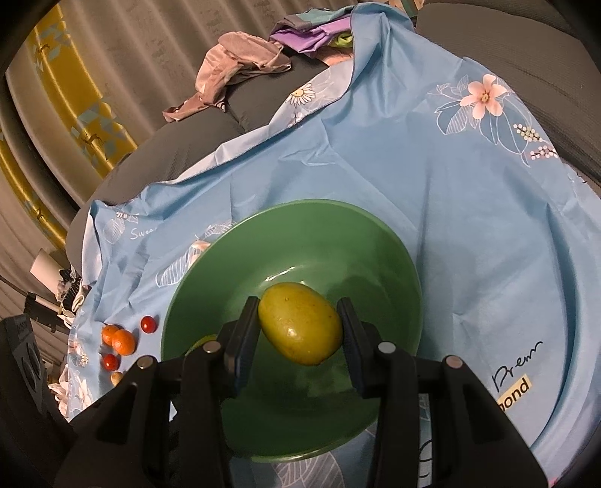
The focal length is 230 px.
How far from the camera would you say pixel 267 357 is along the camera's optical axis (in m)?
0.195

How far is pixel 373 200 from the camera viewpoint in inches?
11.01

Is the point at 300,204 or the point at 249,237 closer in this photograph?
the point at 300,204

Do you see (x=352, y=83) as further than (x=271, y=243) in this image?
Yes

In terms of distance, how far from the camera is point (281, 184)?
362 millimetres

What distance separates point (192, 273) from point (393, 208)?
23.3 centimetres

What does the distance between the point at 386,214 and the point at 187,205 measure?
0.463m

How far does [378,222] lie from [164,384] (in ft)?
0.494

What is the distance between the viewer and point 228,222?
1.152ft

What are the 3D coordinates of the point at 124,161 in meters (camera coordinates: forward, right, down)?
(0.511, -0.539, -0.255)

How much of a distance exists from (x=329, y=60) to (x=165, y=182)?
509 millimetres

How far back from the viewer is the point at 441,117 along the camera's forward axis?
334 mm

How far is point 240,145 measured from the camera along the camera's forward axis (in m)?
0.477

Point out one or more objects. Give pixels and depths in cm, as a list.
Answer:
- green bowl (319, 244): 21.9 cm
- fruit (300, 329): 9.4 cm

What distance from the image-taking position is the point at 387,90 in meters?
0.405

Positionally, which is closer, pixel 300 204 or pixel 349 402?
pixel 349 402

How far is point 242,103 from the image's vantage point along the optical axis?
473mm

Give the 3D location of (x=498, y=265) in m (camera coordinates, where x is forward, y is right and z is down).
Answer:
(0.165, 0.193, 0.019)
